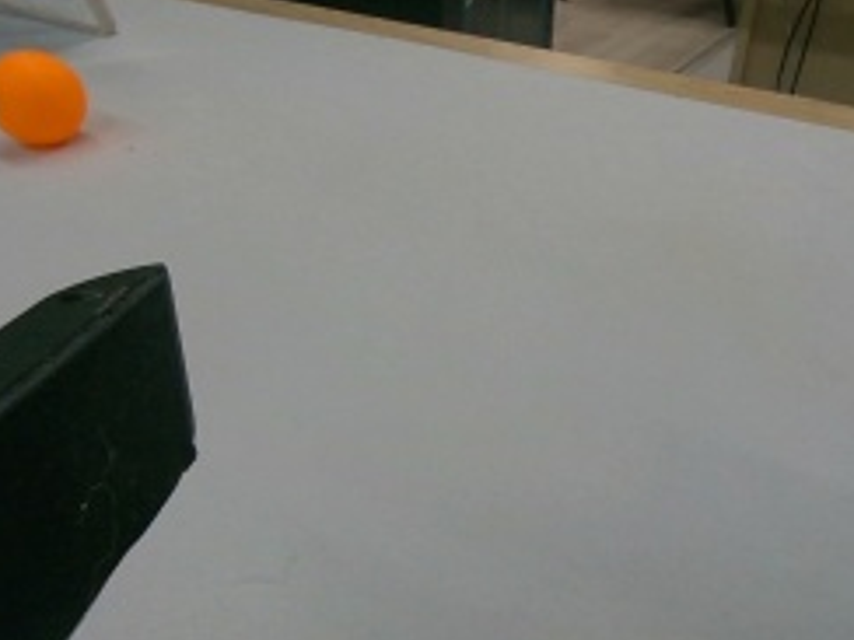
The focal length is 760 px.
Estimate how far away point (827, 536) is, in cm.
17.3
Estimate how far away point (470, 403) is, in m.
0.210
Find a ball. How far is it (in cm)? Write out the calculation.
Position in the image: (36, 99)
Edges: (35, 50), (35, 148)
Size in the image = 148 − 50 = 98 px
Physical size ≈ 4.2 cm
Depth = focal length × physical size ÷ size in the image = 760 × 4.2 ÷ 98 = 32.6 cm
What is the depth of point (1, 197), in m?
0.302
